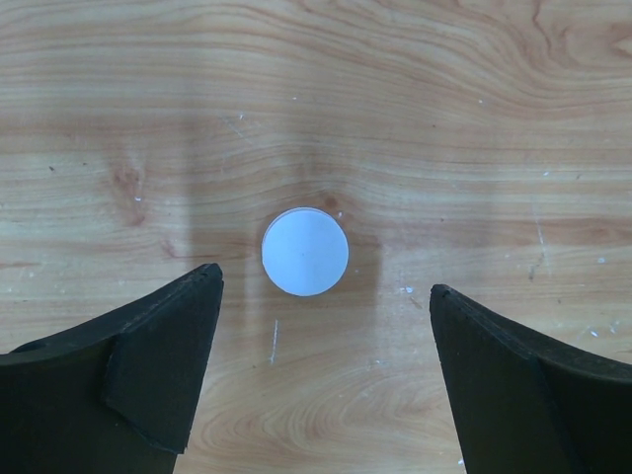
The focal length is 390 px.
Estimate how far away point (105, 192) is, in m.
0.173
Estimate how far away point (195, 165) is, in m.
0.175
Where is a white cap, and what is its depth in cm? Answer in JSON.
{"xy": [306, 246], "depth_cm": 17.3}
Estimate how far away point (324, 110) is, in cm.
17.7
